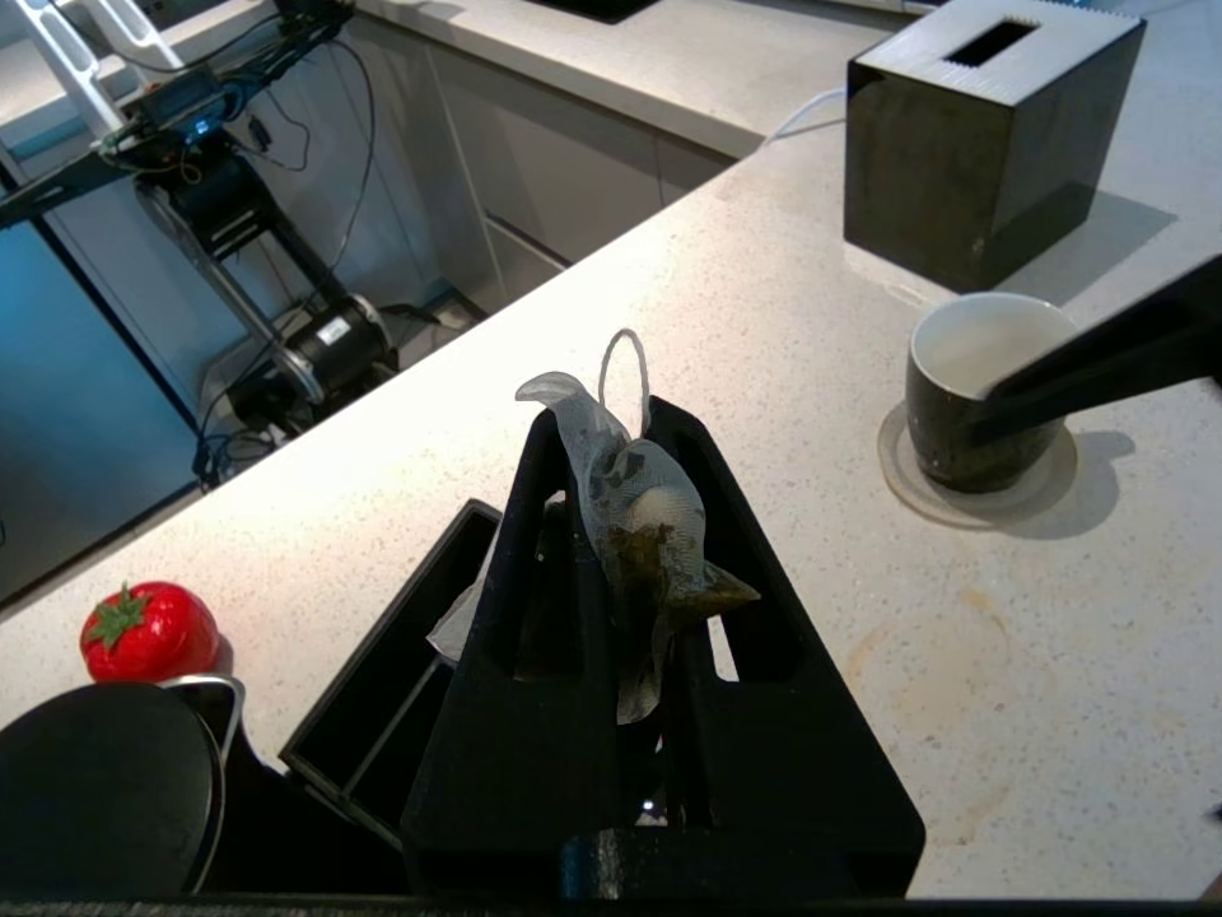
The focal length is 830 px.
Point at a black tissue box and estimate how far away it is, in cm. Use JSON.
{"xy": [983, 133], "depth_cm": 51.4}
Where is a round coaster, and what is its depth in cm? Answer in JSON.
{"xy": [906, 492], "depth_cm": 51.2}
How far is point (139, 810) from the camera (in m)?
0.286
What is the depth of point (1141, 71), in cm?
73.1
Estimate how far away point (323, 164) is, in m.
1.621
